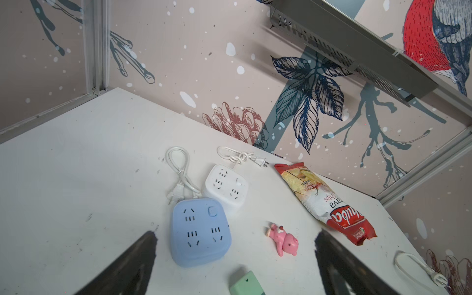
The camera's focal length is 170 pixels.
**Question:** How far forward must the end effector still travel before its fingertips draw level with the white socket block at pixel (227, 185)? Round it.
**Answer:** ~0.24 m

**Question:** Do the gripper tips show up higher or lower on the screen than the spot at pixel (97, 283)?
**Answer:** higher

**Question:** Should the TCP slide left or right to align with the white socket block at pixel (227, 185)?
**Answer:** left

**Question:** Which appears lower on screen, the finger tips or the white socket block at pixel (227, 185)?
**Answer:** the finger tips

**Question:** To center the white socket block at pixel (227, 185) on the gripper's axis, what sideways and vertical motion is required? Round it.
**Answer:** left: 0.01 m, down: 0.16 m

